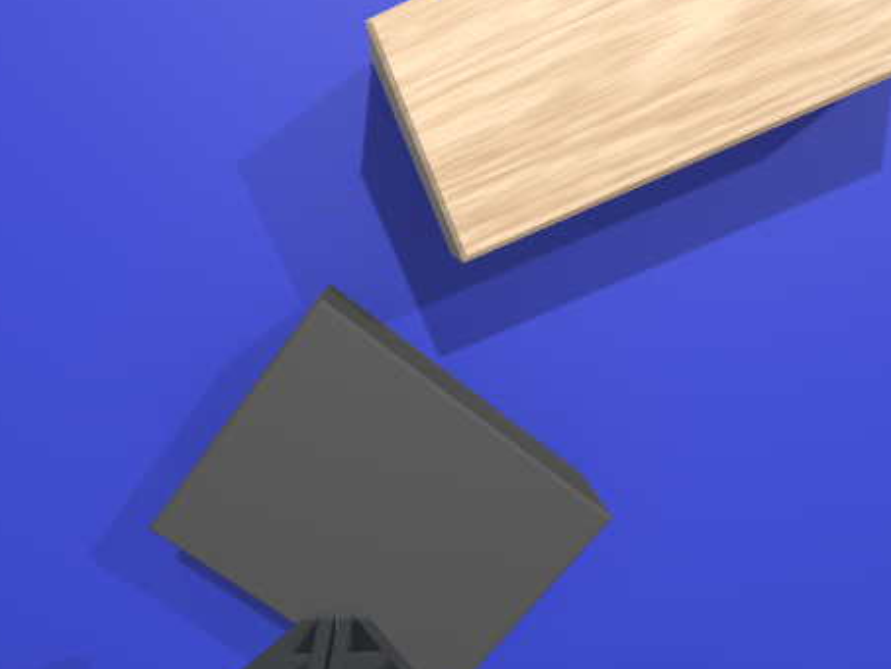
1. how much further does the gripper need to advance to be level with the box at column 381, row 497
A: 0.9 inches B: 1.4 inches C: 3.1 inches D: 2.1 inches
D
2. Give the distance from the end effector fingertips to the block at column 662, row 51.
A: 4.6 inches B: 2.9 inches C: 1.1 inches D: 1.8 inches
A
3. How far forward is the spot at pixel column 10, row 632, measured from the fingertips along where the gripper points?
A: 1.5 inches B: 3.3 inches
B
4. How far is the spot at pixel column 458, row 112 from my fingertips?
A: 8.0 inches B: 1.8 inches C: 3.8 inches D: 0.8 inches
C
5. Move the jaws to point at the box at column 381, row 497: how far each way?
0.2 inches to the right, 0.1 inches up
